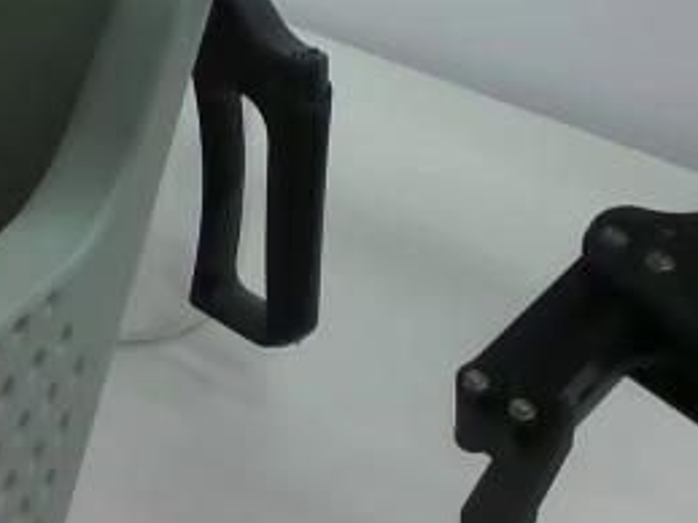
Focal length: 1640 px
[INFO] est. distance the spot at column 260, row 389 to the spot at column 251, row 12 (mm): 119
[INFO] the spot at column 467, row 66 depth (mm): 888
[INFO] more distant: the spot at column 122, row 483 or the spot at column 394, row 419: spot at column 394, row 419
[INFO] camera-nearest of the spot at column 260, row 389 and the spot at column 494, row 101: spot at column 260, row 389
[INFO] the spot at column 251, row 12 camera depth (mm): 470
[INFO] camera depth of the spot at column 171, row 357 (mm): 514
